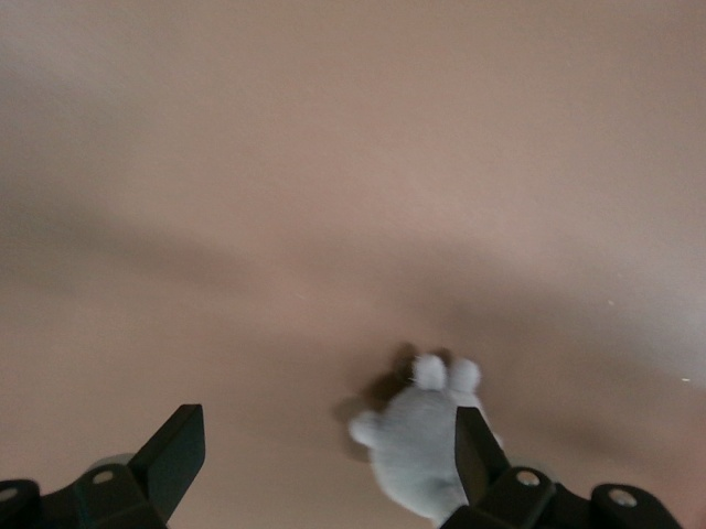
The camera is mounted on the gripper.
Which is nearer in depth, the surface at column 500, row 66 or the surface at column 685, row 356?

The surface at column 500, row 66 is the nearer one.

Work out how far the toy is from the camera's viewpoint. Give it in mm.

The depth is 269 mm.

Is it the surface at column 509, row 488 or the surface at column 117, row 78 that's closer to the camera?

The surface at column 509, row 488, by the look of it.

